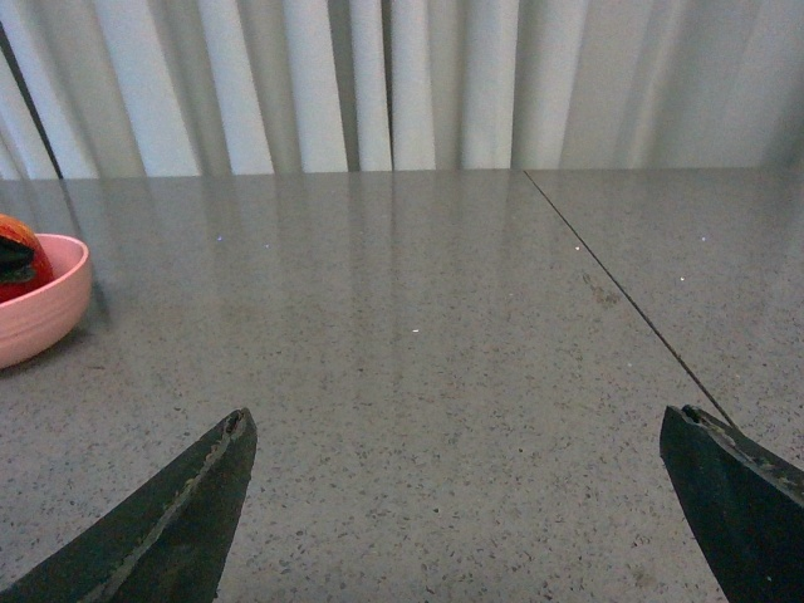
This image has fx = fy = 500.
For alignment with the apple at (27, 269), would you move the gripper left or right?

left

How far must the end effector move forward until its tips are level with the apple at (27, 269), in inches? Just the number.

8.6

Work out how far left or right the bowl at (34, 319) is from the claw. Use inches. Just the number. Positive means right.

-9.1

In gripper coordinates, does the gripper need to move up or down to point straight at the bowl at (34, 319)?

down

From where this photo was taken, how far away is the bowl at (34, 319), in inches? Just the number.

11.8

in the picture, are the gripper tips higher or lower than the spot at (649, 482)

higher

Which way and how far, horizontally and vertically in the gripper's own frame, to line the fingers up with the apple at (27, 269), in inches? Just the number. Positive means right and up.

(-10.1, -2.8)

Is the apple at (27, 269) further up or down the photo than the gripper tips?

up

